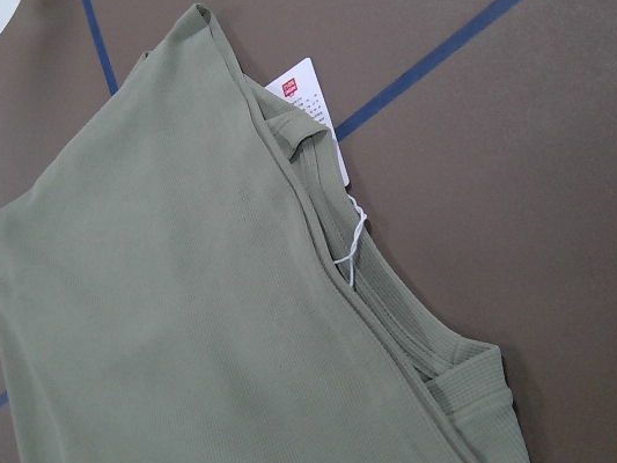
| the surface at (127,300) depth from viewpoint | 0.397m |
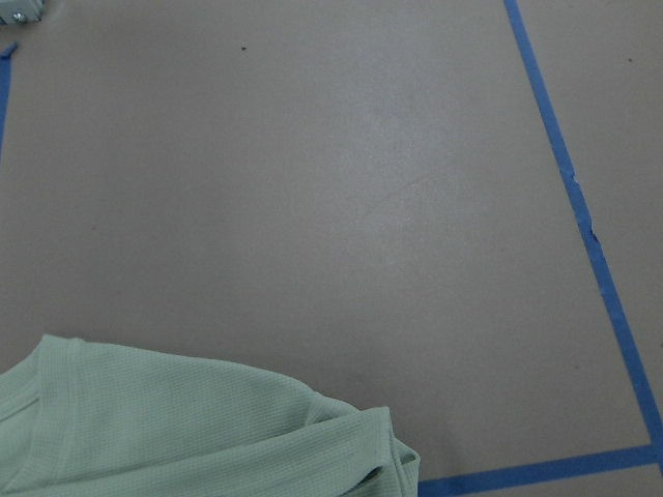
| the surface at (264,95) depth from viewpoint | 0.358m |
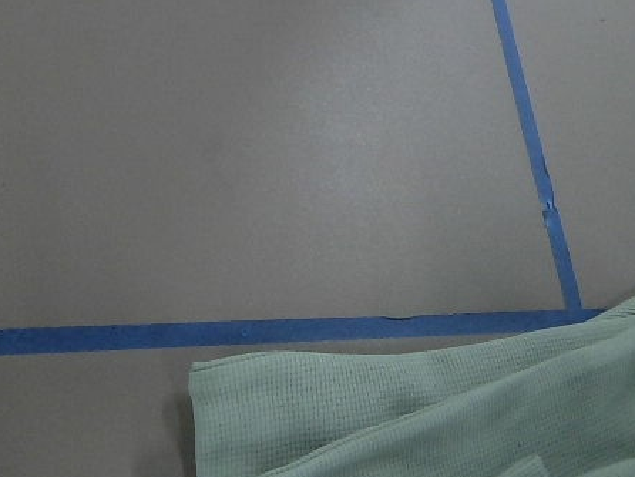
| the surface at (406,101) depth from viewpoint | 0.344m |
